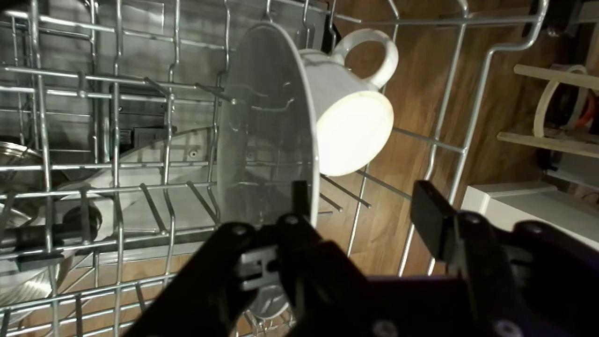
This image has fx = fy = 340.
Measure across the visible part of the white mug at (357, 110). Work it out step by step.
Physical span: about 12.3 cm
Edge pixels: (345, 36), (367, 162)
Apparent span = sqrt((367 - 345)^2 + (162 - 36)^2) = 128 px
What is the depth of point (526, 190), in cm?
177.2
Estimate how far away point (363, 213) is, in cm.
134.1
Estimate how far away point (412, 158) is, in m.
1.378
